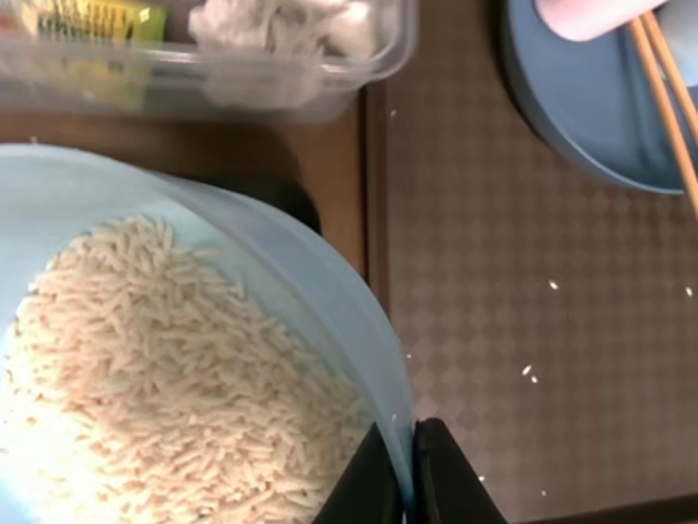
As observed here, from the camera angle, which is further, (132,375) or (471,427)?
(471,427)

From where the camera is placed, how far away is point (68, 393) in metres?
0.138

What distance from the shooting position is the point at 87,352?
0.448 ft

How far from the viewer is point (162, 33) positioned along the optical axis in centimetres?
27.5

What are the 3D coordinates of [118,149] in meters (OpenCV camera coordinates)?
(-0.118, -0.058, 0.277)

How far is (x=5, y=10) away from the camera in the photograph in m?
0.263

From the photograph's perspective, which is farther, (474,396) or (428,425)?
(474,396)

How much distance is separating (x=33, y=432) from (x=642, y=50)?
35.3cm

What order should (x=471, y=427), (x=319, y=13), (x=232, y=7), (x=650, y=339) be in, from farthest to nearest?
(x=650, y=339)
(x=471, y=427)
(x=232, y=7)
(x=319, y=13)

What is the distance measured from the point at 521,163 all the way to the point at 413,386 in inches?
6.03

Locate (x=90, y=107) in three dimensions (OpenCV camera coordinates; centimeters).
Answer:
(-12.9, -7.8, 26.9)

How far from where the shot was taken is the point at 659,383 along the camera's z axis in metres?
0.322

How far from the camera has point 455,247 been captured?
30.2 centimetres

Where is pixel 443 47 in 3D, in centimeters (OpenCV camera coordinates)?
(5.8, -13.1, 30.8)

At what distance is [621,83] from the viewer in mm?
322

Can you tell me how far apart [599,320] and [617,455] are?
8.9 cm

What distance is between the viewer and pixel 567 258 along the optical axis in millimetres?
314

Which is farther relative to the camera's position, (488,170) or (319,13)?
(488,170)

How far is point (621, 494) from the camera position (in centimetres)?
31.3

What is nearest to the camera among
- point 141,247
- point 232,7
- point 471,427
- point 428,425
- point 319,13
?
point 428,425

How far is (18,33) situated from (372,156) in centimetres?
18.4

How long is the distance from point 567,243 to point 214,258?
0.253 metres
